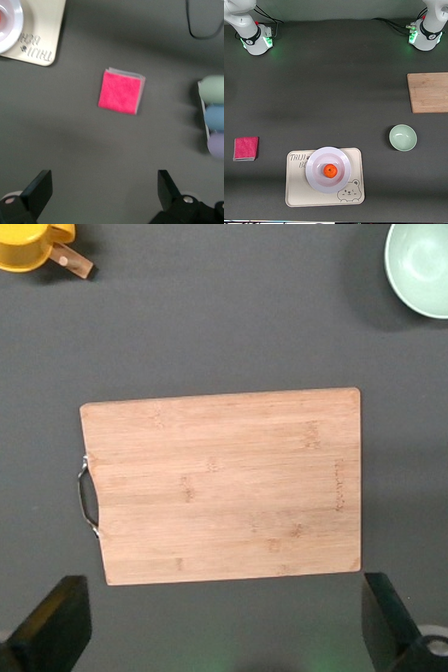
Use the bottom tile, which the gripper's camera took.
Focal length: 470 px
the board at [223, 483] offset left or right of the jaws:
Left 0.031 m.
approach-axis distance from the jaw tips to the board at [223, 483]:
0.406 m.
